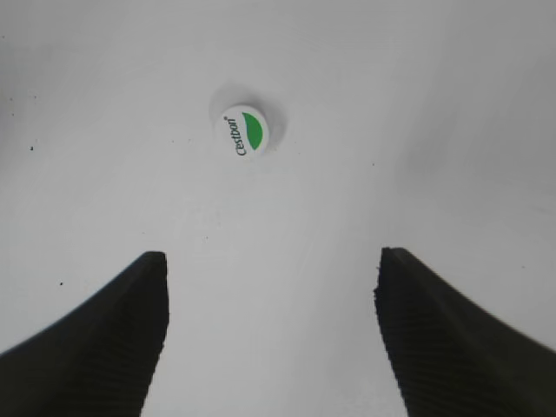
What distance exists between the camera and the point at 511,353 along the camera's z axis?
7.1 cm

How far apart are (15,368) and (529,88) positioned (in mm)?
255

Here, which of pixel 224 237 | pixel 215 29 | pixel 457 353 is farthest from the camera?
pixel 224 237

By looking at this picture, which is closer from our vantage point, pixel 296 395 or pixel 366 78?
pixel 366 78

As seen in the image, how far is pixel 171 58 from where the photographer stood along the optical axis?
22.6cm

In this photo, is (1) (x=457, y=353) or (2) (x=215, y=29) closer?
(1) (x=457, y=353)

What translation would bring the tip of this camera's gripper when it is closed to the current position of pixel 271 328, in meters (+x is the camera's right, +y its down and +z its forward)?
(-0.004, 0.059, 0.143)

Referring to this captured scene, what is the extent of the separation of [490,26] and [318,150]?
10.9 cm

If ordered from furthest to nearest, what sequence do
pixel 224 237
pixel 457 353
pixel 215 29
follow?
pixel 224 237, pixel 215 29, pixel 457 353

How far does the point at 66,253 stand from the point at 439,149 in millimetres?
222

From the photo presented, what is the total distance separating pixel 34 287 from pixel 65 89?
12.0cm

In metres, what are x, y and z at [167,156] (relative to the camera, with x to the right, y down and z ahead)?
(-0.063, -0.020, 0.238)

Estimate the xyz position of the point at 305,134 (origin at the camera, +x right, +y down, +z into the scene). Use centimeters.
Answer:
(1.4, -3.2, 23.6)

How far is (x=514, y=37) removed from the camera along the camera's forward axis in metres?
0.23

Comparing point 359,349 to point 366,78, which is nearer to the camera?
point 366,78

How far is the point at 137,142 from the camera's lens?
0.24m

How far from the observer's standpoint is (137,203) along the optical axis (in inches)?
9.65

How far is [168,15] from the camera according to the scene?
22.1cm

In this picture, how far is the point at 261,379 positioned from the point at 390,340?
0.601ft

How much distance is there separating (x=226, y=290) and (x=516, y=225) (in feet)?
0.57

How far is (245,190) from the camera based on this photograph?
243 millimetres

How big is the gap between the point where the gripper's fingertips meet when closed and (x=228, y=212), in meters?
0.13

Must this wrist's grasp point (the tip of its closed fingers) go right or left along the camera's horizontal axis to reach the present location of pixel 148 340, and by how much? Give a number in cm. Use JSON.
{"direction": "left", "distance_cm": 3.1}

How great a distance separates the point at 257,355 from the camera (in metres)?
0.27

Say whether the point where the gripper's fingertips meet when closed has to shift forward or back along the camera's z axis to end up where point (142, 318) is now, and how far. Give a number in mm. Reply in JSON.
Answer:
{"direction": "back", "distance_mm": 22}

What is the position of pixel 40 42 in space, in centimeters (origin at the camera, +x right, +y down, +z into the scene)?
(-12.6, -7.9, 22.5)

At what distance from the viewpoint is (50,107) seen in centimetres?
23.3
